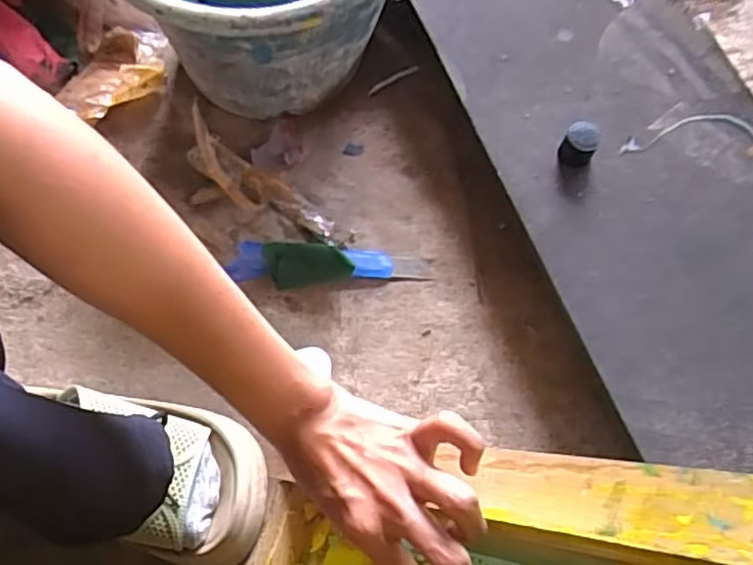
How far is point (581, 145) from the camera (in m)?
0.485
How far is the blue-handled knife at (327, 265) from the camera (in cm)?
53.3
